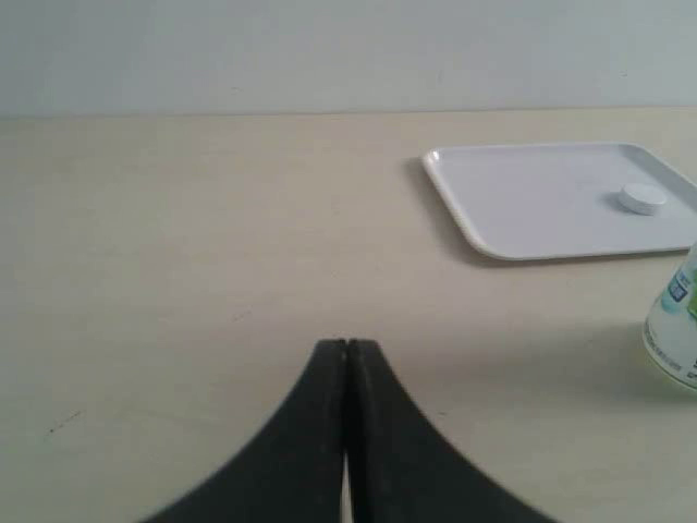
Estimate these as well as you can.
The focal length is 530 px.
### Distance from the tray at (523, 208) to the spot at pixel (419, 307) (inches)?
6.9 in

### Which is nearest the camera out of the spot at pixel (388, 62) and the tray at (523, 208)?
the tray at (523, 208)

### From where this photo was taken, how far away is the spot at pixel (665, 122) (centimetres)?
67.0 cm

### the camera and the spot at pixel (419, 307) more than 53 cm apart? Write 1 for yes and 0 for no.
0

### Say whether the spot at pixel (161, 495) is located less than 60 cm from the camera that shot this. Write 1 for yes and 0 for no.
1

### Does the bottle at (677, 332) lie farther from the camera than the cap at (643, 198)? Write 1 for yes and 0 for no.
0

